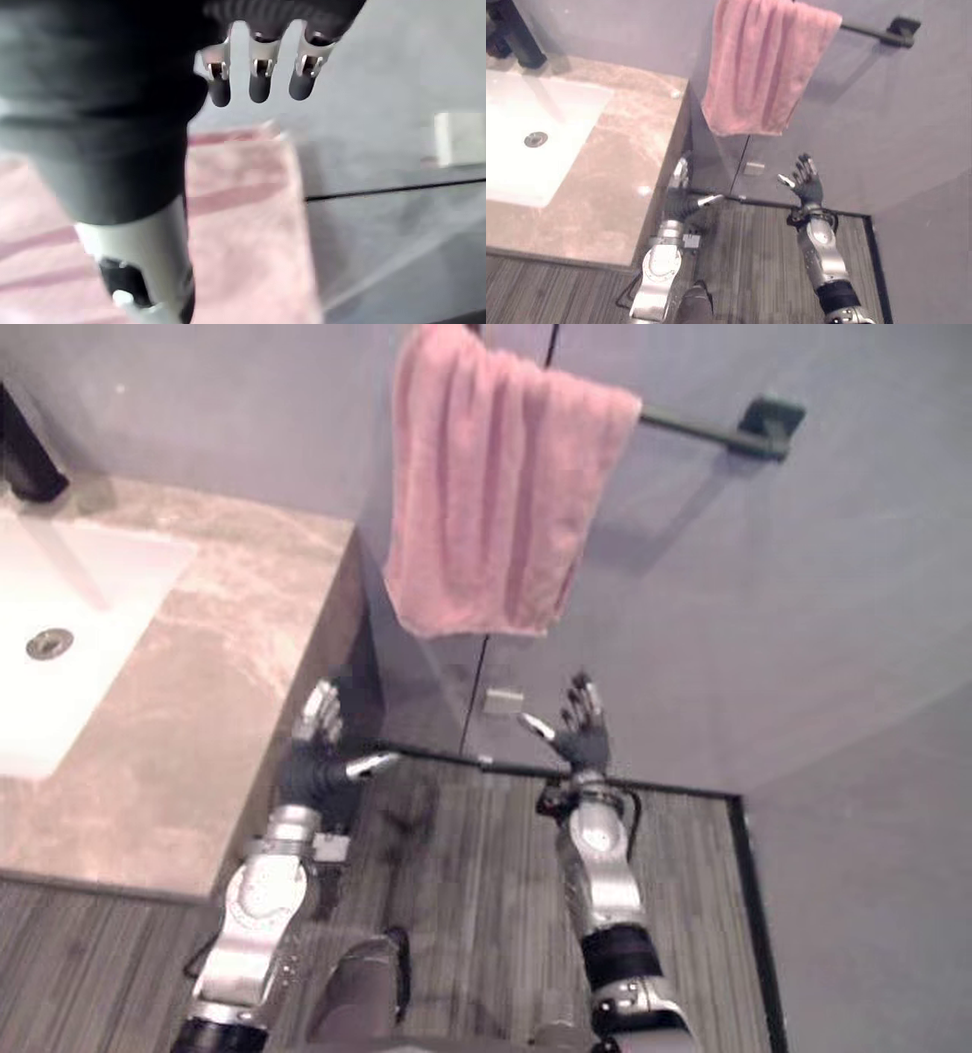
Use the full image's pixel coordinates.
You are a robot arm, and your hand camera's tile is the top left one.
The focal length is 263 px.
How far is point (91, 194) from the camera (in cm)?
6.4
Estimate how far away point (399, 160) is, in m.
0.43
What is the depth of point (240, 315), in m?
0.30
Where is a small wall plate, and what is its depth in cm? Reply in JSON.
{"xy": [463, 138], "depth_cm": 45.4}
